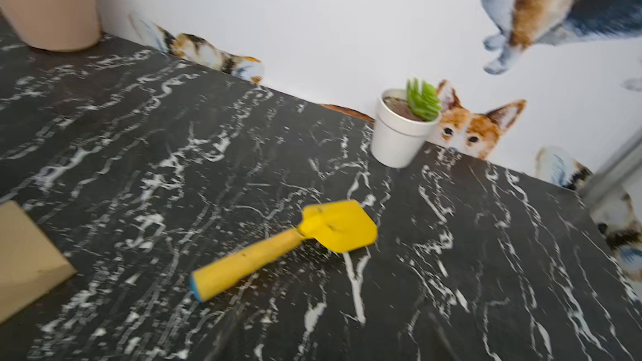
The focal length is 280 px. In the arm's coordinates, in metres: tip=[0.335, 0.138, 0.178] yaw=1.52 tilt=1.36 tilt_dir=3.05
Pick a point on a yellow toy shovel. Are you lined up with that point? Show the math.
Yellow toy shovel: pixel (289, 244)
Spot straight below the gripper: below the picture
Error right in the picture ≈ -0.019 m
Error up in the picture ≈ 0.122 m
Picture right, in the arm's axes = (cos(yaw), sin(yaw)) = (cos(1.52), sin(1.52)) = (0.051, 0.999)
Picture up, in the arm's axes = (-sin(yaw), cos(yaw)) = (-0.999, 0.051)
Move = error right × picture right + error up × picture up = -0.019 × (0.051, 0.999) + 0.122 × (-0.999, 0.051) = (-0.123, -0.013) m
Goal = tip + move = (0.335, 0.138) + (-0.123, -0.013) = (0.212, 0.125) m
Distance to move = √((-0.123)² + (-0.013)²) = 0.124 m
Lined up (within 0.02 m)? 0.124 ≥ 0.02, so no
